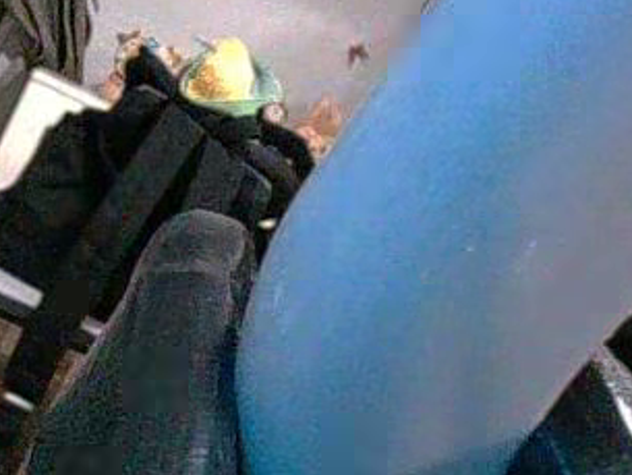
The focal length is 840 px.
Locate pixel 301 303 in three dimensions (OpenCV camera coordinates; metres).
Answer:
(-0.001, 0.005, 0.061)

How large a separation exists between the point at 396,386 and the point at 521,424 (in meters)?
0.011

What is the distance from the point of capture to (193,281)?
0.072 metres

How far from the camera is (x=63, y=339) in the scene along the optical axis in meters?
0.768

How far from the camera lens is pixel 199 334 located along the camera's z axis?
0.067 metres

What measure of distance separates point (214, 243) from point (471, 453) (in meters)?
0.031

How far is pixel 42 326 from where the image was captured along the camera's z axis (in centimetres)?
76.2

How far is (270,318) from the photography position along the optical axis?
2.51 inches

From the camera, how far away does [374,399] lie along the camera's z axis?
0.198 feet

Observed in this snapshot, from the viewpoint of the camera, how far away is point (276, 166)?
2.773 feet

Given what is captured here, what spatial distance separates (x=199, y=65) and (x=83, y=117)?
141 millimetres

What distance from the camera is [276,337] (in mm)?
63

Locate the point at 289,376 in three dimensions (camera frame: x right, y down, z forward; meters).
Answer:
(-0.002, 0.010, 0.062)

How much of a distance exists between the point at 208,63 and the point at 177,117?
0.250 ft

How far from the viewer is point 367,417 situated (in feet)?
0.200

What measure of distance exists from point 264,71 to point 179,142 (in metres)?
0.139

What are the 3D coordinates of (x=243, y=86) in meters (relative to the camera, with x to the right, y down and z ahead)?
(-0.073, -0.152, 0.832)
